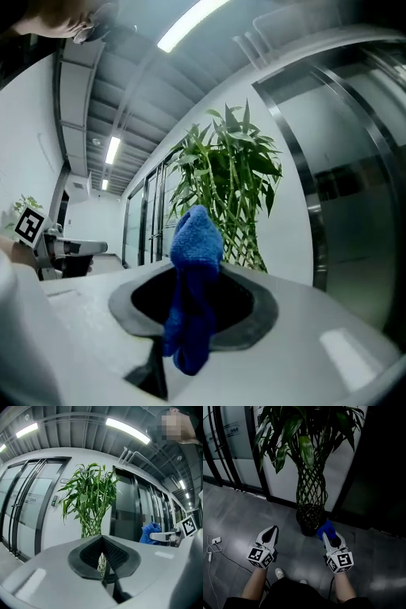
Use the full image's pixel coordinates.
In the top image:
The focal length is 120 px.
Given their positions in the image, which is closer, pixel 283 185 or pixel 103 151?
pixel 283 185

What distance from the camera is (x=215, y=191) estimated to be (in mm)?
487

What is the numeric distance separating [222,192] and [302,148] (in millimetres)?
672

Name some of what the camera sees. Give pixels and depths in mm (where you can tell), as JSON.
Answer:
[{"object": "cloth", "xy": [192, 289], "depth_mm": 73}, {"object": "plant", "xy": [231, 183]}]

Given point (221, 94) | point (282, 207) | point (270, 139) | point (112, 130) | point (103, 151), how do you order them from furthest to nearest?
point (103, 151)
point (112, 130)
point (221, 94)
point (282, 207)
point (270, 139)

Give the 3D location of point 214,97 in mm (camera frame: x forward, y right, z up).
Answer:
(1495, 197, 1635)

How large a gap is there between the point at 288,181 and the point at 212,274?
2.889ft

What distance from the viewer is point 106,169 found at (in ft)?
11.330

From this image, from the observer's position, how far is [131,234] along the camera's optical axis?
332.0cm

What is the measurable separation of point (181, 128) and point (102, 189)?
4.939 metres

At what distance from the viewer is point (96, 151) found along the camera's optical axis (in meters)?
2.607

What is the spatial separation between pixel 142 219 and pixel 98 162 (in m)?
2.703

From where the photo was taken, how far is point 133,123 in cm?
209.7

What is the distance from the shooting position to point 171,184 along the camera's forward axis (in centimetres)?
198.0

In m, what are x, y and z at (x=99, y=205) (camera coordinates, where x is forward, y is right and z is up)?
(4.271, -4.579, -0.128)

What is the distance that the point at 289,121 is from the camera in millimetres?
737

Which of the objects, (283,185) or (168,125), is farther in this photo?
(168,125)

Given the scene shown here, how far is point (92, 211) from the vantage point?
3997 mm
